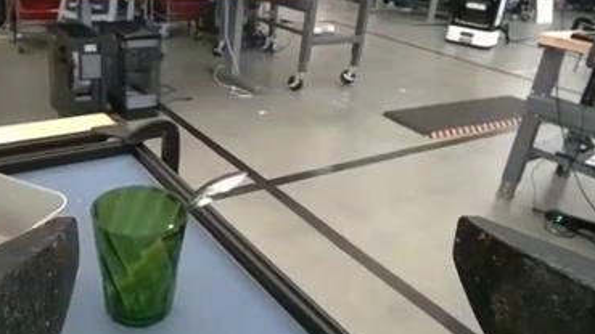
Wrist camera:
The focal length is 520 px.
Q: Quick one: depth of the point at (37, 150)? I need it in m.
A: approx. 0.731 m
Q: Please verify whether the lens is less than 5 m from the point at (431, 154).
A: yes
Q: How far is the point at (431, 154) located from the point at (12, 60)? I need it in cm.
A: approx. 302.4 cm
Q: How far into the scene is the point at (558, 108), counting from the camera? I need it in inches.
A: approx. 99.6 in
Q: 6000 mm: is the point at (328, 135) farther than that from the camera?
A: no
